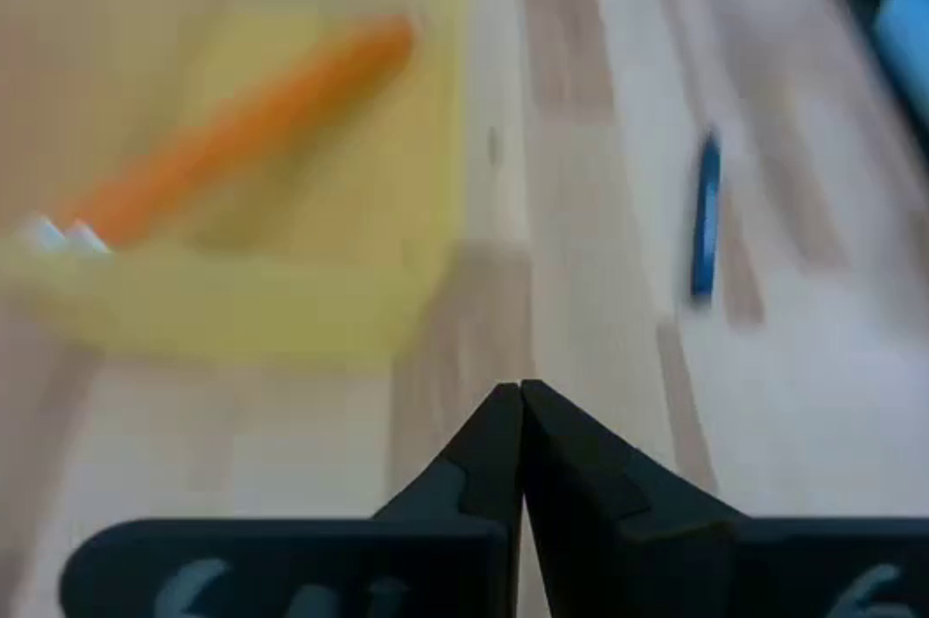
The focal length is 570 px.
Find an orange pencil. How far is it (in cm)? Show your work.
Location: (301, 100)
Opposite edges: (224, 111), (253, 157)
Size in pixels = sqrt((253 - 224)^2 + (157 - 111)^2) = 54 px
Real size: about 1.8 cm
Depth = focal length * real size / size in pixels = 570 * 1.8 / 54 = 19.0 cm
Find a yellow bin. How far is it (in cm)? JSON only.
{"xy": [311, 206], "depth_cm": 20.5}
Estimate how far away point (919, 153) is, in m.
0.262
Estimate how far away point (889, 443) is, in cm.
19.0
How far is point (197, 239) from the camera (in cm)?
19.2
